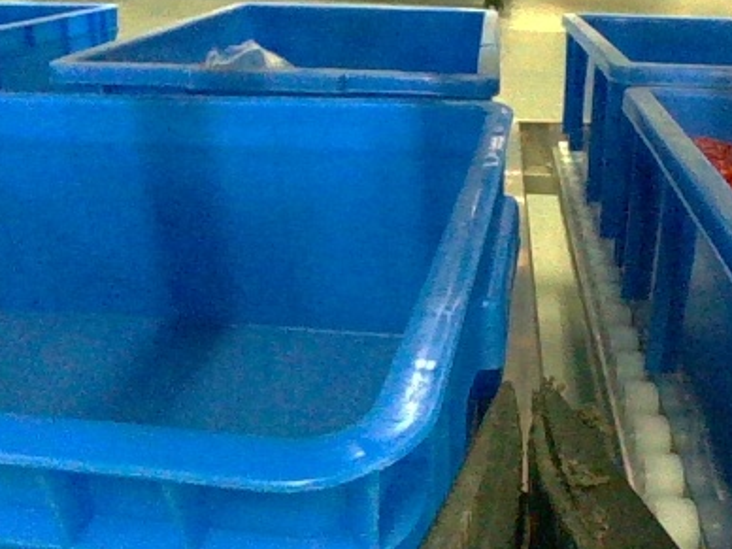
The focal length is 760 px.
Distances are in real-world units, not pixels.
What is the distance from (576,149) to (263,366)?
1.842 ft

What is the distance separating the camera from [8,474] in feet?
0.600

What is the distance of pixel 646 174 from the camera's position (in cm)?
51.9

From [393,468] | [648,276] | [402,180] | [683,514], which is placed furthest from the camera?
[648,276]

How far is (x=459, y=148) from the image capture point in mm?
444

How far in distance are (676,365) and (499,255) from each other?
22.4cm

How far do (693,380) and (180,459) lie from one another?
34.8 centimetres

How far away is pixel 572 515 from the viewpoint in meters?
0.075

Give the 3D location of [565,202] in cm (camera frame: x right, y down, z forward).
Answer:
(21.7, -7.9, 80.4)

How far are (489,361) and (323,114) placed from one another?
24.0cm

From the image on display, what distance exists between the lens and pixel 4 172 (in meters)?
0.531

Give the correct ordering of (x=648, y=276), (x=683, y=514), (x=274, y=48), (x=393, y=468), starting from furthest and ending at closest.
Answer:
(x=274, y=48) > (x=648, y=276) > (x=683, y=514) > (x=393, y=468)

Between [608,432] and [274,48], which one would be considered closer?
[608,432]

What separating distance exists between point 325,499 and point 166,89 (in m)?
0.490

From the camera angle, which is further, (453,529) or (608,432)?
(608,432)

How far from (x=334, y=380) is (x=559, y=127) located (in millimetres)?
653

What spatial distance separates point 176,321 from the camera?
550 millimetres

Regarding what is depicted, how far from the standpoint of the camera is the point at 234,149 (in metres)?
0.484

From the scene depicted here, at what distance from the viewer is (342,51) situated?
1021 mm

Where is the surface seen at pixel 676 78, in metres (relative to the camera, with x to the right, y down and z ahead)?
(0.234, -0.149, 0.540)

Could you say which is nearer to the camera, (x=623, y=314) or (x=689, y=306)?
(x=689, y=306)

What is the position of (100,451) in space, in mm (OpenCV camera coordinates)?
(-55, 37, 166)

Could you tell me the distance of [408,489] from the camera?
0.183 metres
